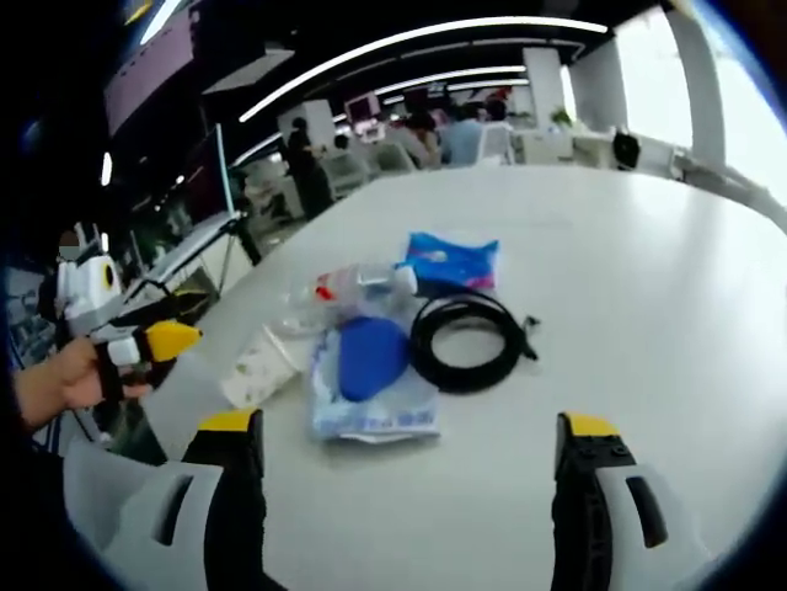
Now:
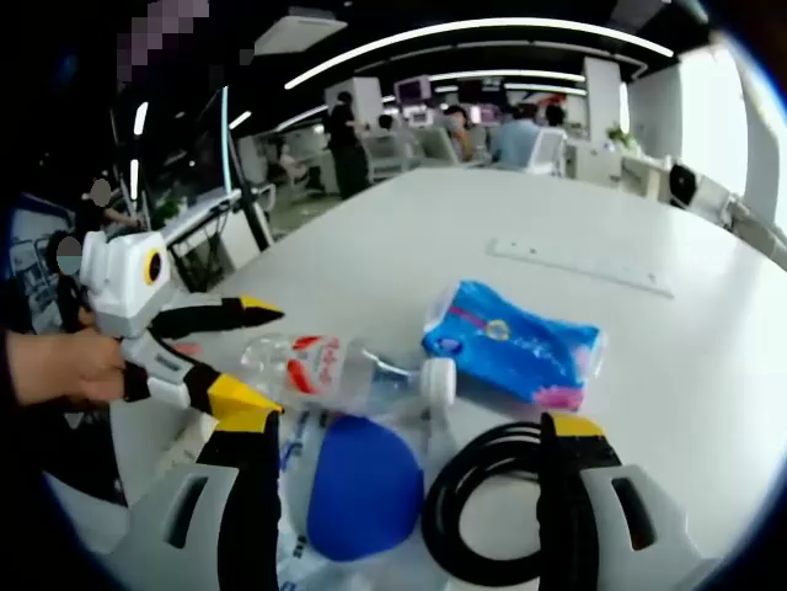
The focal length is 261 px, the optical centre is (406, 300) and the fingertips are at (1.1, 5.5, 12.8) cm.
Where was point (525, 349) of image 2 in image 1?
[457, 261]
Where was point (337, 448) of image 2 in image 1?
[351, 338]
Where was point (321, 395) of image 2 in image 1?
[340, 299]
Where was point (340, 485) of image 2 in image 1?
[356, 356]
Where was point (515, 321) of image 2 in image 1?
[449, 249]
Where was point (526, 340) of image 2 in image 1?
[458, 258]
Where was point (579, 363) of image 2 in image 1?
[491, 261]
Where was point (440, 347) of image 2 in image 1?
[403, 266]
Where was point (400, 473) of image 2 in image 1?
[392, 339]
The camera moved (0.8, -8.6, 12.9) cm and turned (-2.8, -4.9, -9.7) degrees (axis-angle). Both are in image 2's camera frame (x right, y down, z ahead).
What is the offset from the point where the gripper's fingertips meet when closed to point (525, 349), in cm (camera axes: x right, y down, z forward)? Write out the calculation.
Same point in image 1: (457, 261)
Lens distortion: small
With the camera's turn undone = (457, 261) rotated by (2.8, 4.9, 9.7) degrees = (488, 258)
Parallax in y = 258 - 349 = -91 px
Pixels from centre = 258 - 300 = -42 px
Depth = (focal length * move down - pixels from centre * move ahead) / parallax = (261 * (-8.6) - (-42) * 12.9) / (-91) = (-2244.6 - (-541.8)) / (-91) = -1702.8 / (-91) = 18.7 cm
Right of the camera: about 9.4 cm
Down from the camera: about 3.8 cm
Offset = (right, down, depth) - fingertips = (9.4, 3.8, 18.7) - (1.1, 5.5, 12.8) = (8.3, -1.7, 5.9) cm
If I closed now, would that point be between the fingertips? no
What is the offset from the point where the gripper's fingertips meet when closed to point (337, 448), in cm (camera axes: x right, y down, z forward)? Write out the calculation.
Same point in image 1: (351, 338)
Lens distortion: too large to triangulate
Estimated depth: about 15.6 cm
Right of the camera: about -4.8 cm
Down from the camera: about 10.4 cm
Offset = (right, down, depth) - fingertips = (-4.8, 10.4, 15.6) - (1.1, 5.5, 12.8) = (-5.9, 4.9, 2.8) cm
If I closed now, would that point be between the fingertips? no
